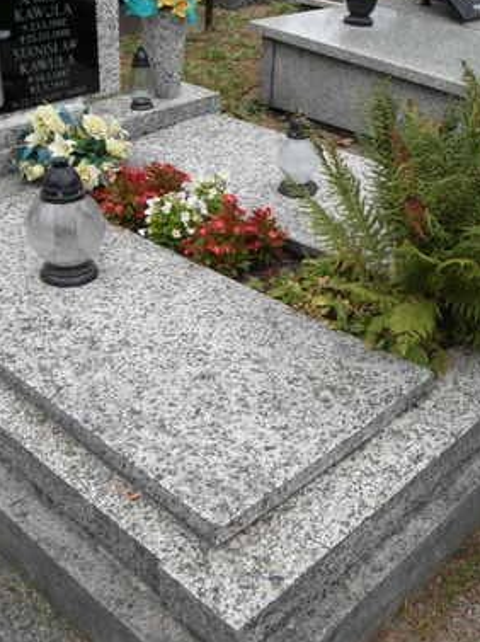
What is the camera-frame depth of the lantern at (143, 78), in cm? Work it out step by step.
Edge pixels: (142, 46), (141, 111)
True span across the line of sight ≈ 25.0 cm
Span in pixels = √((142 - 141)² + (111 - 46)²) = 65 px
Focal length ≈ 750 px
Distance = focal length · true span / span in pixels = 750 · 25.0 / 65 = 288.5 cm
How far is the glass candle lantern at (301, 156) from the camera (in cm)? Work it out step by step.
Edge pixels: (299, 114), (298, 198)
True span across the line of sight ≈ 27.2 cm
Span in pixels = √((299 - 298)² + (198 - 114)²) = 84 px
Distance = focal length · true span / span in pixels = 750 · 27.2 / 84 = 242.9 cm
